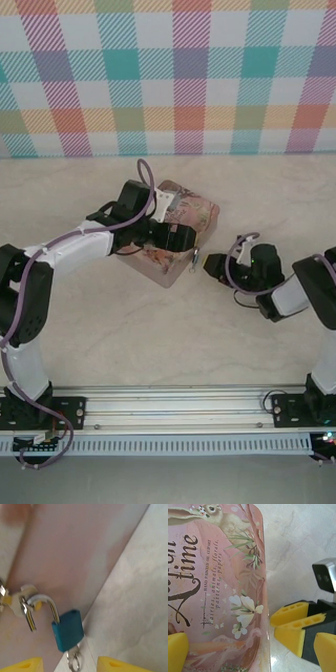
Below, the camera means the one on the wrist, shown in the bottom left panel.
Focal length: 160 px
Q1. Under 3 centimeters from my fingertips to the slim grey metal key at (74, 662)?
A1. No.

Q2. How far would the fingers have to move in a straight line to touch the metal hasp at (25, 607)? No need to be exact.
A2. 4 centimeters.

Q3. With 1.3 centimeters more along my pointing direction, would I still be short of the tiny blue-bodied padlock at (68, 630)?
A3. Yes.

